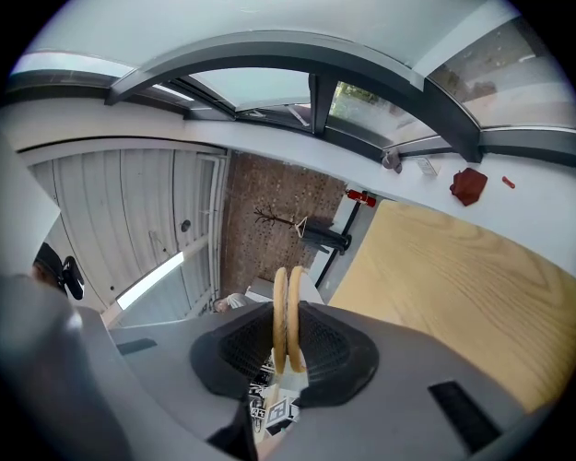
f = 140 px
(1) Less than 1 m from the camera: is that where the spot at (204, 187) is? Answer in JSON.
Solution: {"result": false}
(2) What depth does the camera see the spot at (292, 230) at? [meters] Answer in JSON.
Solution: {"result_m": 2.77}
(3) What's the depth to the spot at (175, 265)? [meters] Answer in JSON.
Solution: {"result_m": 1.80}
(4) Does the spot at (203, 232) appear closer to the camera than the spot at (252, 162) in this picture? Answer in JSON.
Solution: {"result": false}
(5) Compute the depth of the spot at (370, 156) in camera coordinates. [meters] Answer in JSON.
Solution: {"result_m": 1.09}
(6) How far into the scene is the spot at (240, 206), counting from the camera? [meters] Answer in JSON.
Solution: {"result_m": 2.78}
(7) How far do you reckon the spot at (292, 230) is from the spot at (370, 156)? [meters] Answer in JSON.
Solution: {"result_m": 1.93}
